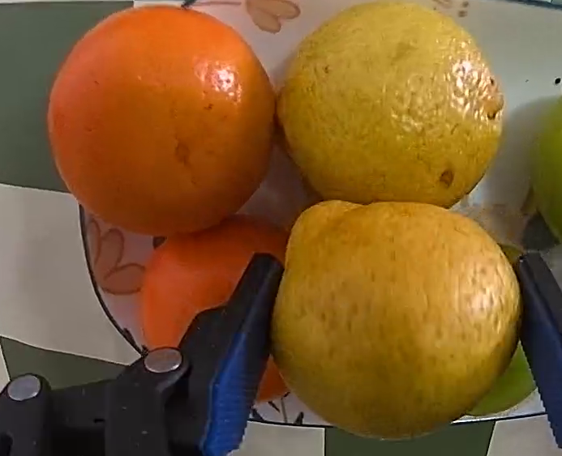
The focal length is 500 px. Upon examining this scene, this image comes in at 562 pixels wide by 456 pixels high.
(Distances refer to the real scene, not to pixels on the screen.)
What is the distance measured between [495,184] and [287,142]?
0.084 meters

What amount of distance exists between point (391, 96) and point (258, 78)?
35 millimetres

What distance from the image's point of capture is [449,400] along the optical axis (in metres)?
0.083

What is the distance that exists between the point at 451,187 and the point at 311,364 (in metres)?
0.057

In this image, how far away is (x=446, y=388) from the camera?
0.081 m

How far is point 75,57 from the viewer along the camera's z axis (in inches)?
4.31

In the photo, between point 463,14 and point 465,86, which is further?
point 463,14

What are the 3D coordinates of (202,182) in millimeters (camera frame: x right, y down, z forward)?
(-19, -10, 118)

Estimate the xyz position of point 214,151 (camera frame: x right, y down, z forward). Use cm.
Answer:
(-1.6, -1.7, 11.5)

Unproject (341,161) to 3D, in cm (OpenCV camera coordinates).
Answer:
(1.4, -1.5, 11.4)

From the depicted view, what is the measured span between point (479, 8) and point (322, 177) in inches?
2.93

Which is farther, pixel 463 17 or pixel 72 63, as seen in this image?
pixel 463 17

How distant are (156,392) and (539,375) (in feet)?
0.219

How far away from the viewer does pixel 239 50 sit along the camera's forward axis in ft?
0.382

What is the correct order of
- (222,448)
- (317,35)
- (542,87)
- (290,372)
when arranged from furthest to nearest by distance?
(542,87) > (317,35) > (290,372) > (222,448)

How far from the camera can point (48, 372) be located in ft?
0.699

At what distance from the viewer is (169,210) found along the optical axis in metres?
0.123

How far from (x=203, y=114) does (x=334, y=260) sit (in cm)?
4.8

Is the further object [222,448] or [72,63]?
[72,63]

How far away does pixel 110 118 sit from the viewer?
4.23 inches

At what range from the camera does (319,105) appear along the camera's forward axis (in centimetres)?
11.3

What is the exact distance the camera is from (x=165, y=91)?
0.107 m

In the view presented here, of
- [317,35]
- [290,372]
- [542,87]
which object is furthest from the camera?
[542,87]
